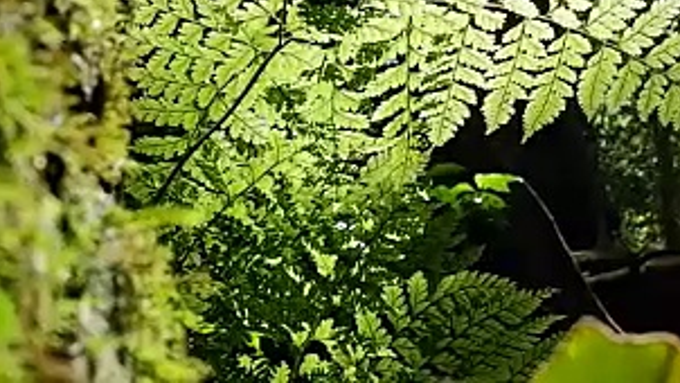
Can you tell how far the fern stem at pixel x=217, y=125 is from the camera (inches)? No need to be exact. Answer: about 24 inches
